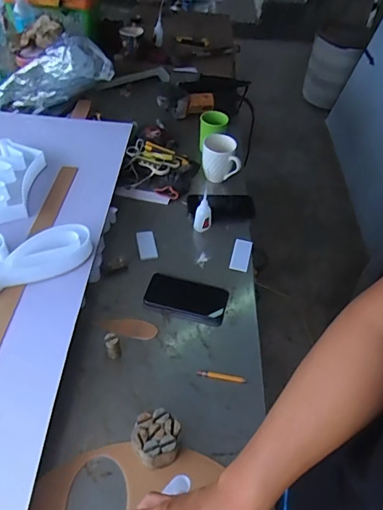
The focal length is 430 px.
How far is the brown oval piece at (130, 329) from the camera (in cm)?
82.3
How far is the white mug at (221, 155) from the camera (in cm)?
110.3
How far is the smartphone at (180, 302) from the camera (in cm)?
87.0
